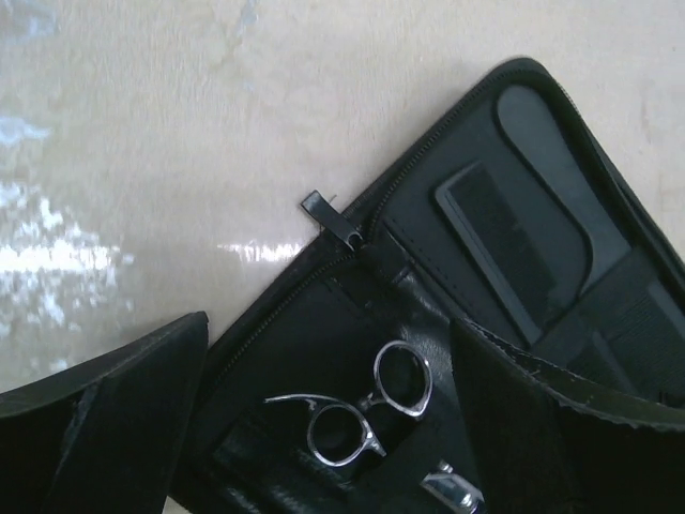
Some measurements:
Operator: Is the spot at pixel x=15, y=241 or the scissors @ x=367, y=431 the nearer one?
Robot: the spot at pixel x=15, y=241
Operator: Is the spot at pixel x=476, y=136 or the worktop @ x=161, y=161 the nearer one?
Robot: the worktop @ x=161, y=161
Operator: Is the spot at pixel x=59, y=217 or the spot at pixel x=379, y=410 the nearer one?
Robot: the spot at pixel x=59, y=217
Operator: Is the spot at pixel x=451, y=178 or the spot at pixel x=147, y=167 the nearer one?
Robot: the spot at pixel x=147, y=167
